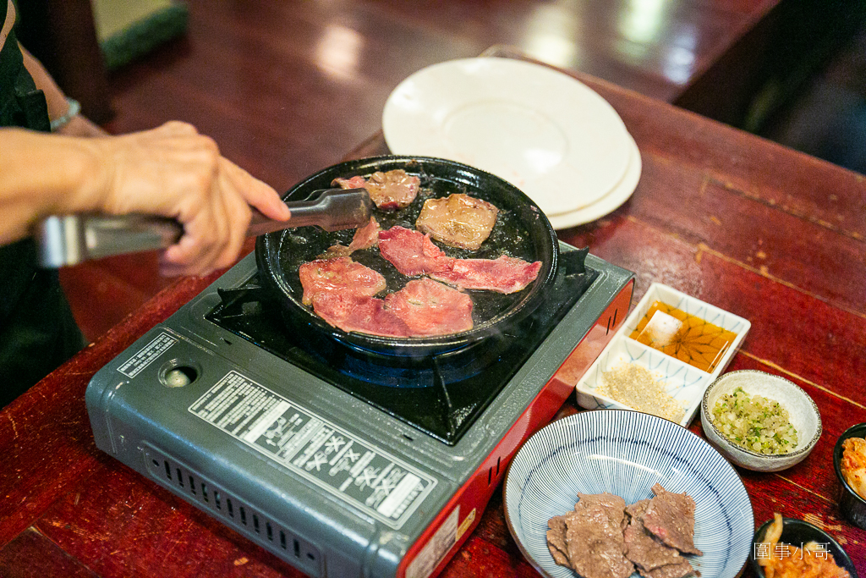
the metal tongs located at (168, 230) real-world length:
20 centimeters
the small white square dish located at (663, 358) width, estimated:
10 centimeters
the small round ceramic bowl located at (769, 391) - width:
9 centimeters
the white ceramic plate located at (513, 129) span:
24 centimeters
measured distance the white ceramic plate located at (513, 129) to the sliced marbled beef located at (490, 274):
29 centimeters
